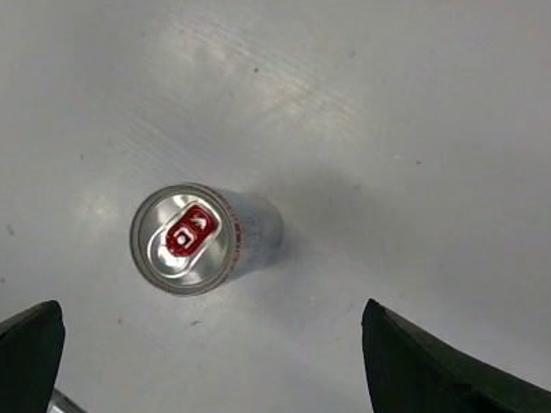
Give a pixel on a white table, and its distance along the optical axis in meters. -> <397, 128>, 0.36 m
